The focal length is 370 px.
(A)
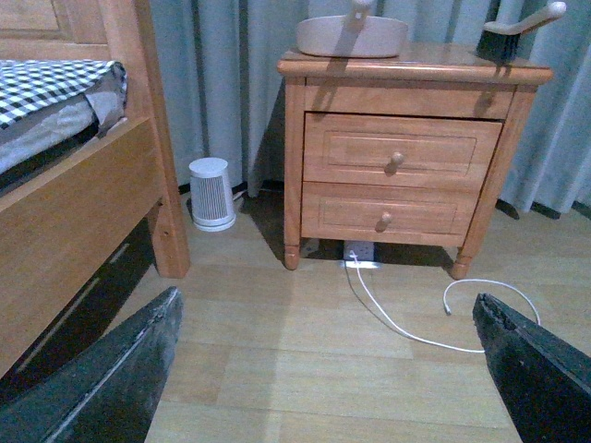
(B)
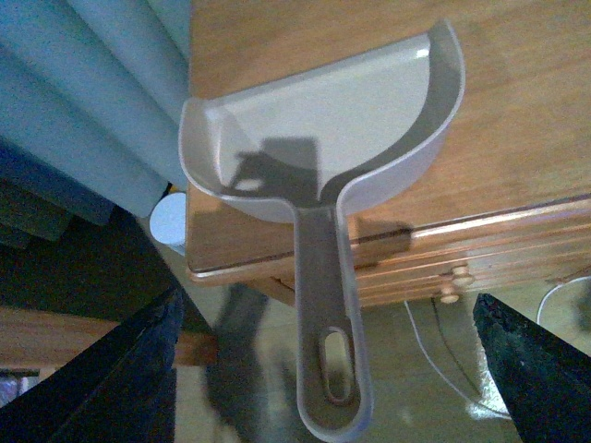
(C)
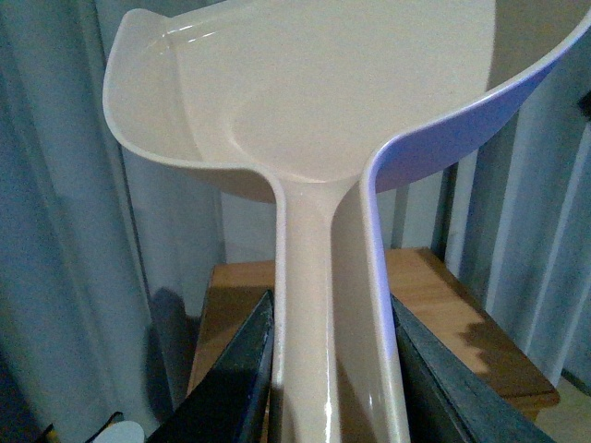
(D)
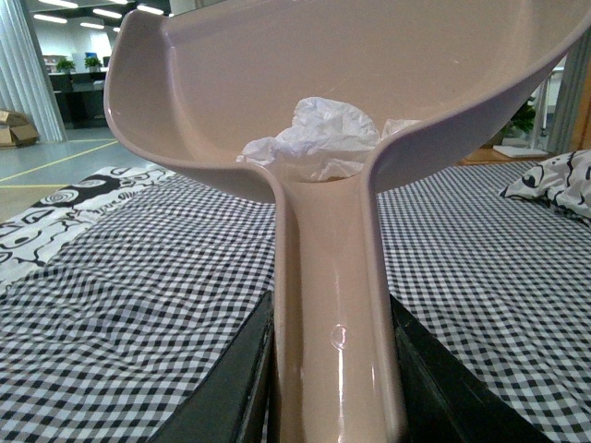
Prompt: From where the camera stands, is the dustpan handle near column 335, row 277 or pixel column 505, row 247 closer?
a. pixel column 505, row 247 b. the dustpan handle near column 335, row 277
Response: b

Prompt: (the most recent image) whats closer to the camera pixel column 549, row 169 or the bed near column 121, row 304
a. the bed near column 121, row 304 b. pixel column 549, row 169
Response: a

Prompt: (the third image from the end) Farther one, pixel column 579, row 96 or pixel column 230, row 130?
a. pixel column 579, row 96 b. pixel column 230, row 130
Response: b

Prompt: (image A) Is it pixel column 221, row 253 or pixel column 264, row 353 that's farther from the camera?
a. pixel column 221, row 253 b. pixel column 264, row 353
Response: a

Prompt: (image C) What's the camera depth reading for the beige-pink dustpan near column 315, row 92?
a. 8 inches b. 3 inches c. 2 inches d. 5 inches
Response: a

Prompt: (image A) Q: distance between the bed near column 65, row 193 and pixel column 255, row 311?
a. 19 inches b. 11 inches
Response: a

